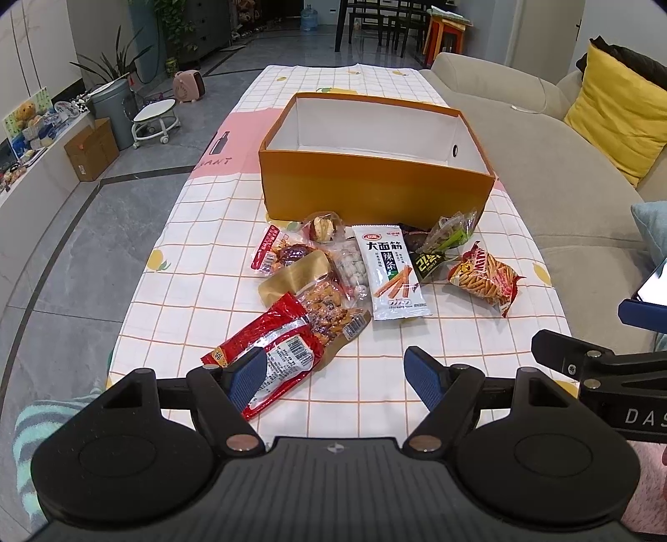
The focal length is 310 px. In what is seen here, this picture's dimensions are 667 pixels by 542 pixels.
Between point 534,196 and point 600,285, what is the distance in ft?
0.74

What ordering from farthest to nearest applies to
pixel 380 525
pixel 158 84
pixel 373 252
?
pixel 158 84 → pixel 373 252 → pixel 380 525

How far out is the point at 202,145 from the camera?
1.33 m

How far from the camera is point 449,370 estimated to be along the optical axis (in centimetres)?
10.5

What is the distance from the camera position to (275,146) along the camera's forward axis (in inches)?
16.07

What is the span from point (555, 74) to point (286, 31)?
375.6 centimetres

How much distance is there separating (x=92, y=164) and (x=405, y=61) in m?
2.89

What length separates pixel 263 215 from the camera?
1.438 feet

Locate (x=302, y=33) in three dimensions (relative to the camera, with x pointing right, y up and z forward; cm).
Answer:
(-47.0, 344.9, 336.7)

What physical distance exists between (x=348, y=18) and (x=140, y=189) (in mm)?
3546

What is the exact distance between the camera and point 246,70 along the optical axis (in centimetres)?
217.1

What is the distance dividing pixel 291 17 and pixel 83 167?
16.383 ft

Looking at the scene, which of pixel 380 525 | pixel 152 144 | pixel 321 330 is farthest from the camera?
pixel 152 144

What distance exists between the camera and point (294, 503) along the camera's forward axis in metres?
0.04

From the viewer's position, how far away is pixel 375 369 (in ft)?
1.01

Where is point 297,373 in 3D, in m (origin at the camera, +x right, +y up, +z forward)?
(-0.035, -0.088, 0.280)

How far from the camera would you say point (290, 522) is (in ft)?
0.13

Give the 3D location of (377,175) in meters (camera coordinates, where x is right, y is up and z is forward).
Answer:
(0.050, 0.123, 0.353)

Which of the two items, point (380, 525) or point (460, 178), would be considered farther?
point (460, 178)

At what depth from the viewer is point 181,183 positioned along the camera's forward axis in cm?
113.6

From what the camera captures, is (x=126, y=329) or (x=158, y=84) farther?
(x=158, y=84)

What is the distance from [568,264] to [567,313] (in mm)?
109

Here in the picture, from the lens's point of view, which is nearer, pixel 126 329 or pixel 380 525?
pixel 380 525
